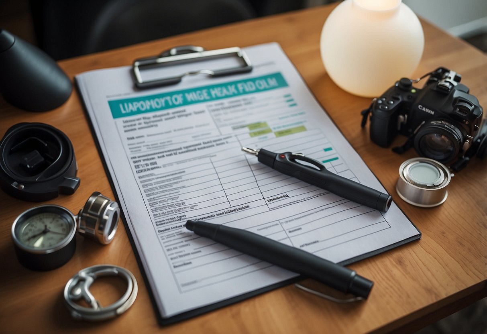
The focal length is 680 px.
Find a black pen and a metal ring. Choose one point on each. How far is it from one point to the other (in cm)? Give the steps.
Black pen: pixel (285, 256), depth ≈ 51.0 cm
Metal ring: pixel (84, 292), depth ≈ 49.0 cm
Gap in the image plane ≈ 14.9 cm
Depth gap = 51.0 − 49.0 = 2.0 cm
Total distance = √(gap in the image plane² + depth gap²) = √(14.9² + 2.0²) = 15.0 cm
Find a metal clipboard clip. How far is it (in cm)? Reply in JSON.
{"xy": [188, 58], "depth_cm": 67.8}
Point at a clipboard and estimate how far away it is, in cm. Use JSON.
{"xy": [260, 72], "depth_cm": 67.6}
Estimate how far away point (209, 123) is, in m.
0.621
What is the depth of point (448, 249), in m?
0.531
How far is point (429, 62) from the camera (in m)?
0.695
